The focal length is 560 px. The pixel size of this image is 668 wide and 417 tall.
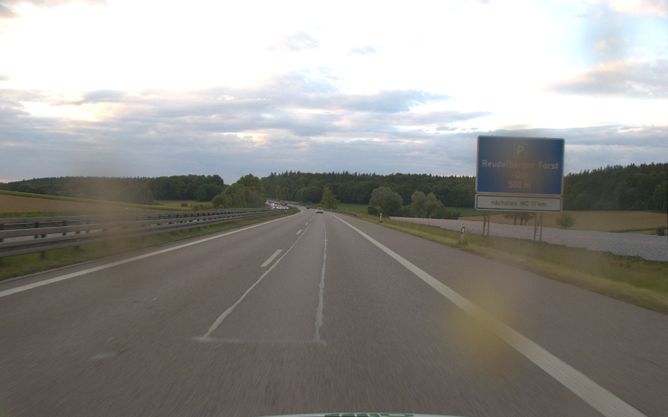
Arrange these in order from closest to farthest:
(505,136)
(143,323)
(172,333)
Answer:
(172,333) < (143,323) < (505,136)

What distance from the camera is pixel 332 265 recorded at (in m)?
14.8

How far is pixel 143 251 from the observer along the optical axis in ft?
63.2

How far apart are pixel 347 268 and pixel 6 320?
26.4 ft

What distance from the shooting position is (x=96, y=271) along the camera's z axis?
42.7 feet

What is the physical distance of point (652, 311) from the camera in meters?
8.49

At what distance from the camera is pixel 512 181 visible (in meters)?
25.7

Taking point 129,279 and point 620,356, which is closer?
point 620,356

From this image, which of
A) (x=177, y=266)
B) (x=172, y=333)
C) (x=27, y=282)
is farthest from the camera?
(x=177, y=266)

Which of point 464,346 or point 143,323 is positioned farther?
point 143,323

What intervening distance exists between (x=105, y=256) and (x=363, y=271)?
7939 millimetres

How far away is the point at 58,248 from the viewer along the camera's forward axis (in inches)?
563

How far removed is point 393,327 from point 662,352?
301cm

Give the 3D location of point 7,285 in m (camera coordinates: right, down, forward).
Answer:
(-6.42, 1.48, 10.86)

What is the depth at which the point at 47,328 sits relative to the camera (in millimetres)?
6935

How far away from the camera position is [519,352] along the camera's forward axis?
238 inches

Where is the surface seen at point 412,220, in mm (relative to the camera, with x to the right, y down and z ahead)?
(6118, 1254, 47046)

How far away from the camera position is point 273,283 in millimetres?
11265

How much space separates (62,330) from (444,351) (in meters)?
4.61

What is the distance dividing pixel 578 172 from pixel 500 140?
3657 mm

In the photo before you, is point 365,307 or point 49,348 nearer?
point 49,348

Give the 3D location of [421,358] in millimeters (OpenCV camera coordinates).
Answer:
(836, 1499, 5760)

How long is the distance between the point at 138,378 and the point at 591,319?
603 centimetres
